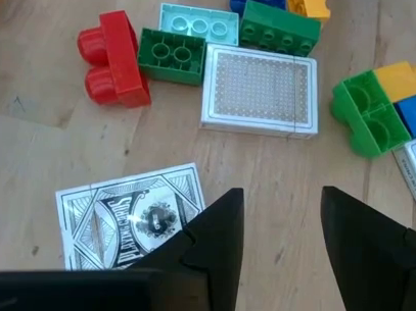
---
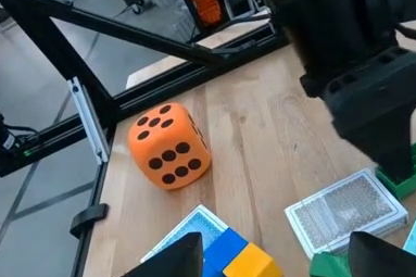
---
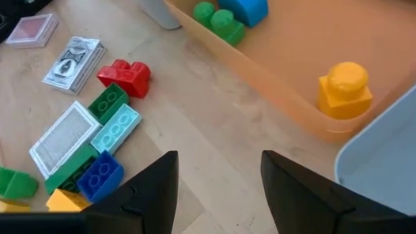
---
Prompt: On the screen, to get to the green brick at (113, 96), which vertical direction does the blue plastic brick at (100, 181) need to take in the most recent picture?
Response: up

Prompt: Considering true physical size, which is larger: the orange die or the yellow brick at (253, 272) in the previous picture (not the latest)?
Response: the orange die

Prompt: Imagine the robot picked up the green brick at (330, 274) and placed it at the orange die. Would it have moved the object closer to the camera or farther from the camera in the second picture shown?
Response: farther

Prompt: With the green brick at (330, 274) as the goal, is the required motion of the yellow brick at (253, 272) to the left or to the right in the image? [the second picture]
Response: right

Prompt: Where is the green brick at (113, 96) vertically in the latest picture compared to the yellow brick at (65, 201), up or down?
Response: up

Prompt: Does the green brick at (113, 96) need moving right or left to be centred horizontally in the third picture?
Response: right

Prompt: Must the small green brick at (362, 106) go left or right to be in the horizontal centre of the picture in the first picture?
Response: left

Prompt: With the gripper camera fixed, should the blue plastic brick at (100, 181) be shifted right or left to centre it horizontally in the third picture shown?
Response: right

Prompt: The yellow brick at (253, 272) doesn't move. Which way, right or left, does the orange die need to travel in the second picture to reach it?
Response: right

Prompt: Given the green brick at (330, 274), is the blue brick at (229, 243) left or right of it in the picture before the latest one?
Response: left

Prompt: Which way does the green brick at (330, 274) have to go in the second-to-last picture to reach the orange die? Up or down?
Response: up

